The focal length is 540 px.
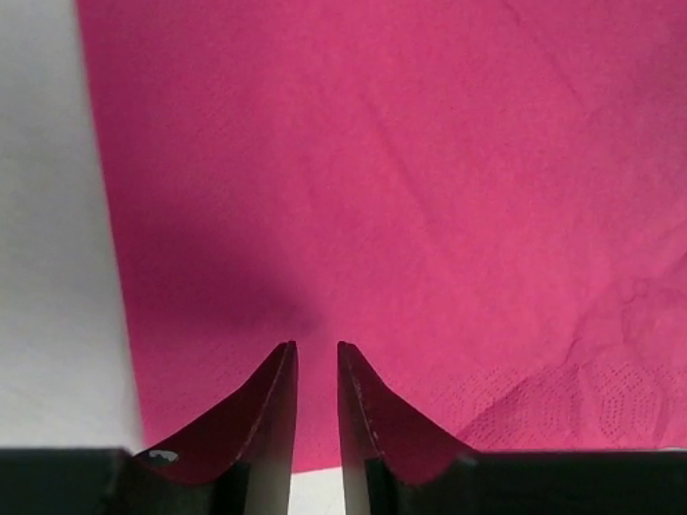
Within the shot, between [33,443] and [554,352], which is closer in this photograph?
[33,443]

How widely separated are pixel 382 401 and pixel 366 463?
2.9cm

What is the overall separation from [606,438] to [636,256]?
75 mm

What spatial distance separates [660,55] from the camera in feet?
0.50

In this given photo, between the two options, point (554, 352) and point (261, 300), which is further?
point (554, 352)

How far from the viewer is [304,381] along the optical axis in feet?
0.57

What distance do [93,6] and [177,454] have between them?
0.313 ft

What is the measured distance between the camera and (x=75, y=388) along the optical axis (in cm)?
15.5

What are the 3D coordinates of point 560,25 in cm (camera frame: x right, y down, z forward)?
(5.4, -5.8, 14.3)

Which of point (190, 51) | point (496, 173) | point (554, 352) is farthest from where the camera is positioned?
point (554, 352)

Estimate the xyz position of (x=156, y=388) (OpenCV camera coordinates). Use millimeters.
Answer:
(-58, 40, 161)

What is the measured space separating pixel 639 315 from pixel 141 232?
6.67 inches

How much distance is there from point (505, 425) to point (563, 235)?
0.244 ft

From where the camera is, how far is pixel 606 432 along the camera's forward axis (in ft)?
0.69

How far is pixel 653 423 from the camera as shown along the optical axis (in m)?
0.22

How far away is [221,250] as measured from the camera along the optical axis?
14.7 centimetres

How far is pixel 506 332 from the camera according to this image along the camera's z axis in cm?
18.6

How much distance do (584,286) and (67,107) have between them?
163 millimetres

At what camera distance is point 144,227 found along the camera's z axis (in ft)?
0.45

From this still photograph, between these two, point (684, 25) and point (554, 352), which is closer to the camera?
point (684, 25)

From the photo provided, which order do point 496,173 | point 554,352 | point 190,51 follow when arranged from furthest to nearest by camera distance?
point 554,352 → point 496,173 → point 190,51

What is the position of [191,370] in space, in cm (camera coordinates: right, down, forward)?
(-4.7, 3.5, 16.2)

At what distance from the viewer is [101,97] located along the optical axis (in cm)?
12.3
